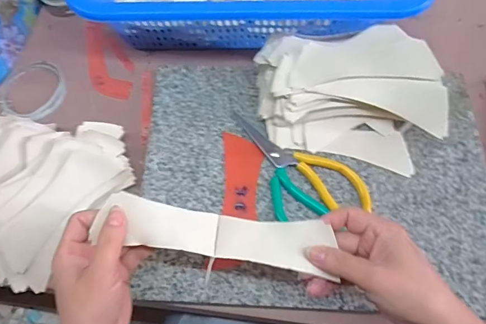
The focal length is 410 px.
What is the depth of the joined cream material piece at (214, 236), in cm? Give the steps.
Edges: (100, 207), (336, 247)
Real size ≈ 20.7 cm
Apparent size = √((336 − 100)² + (247 − 207)²) = 239 px
Distance = focal length × real size / apparent size = 410 × 20.7 / 239 = 35.5 cm
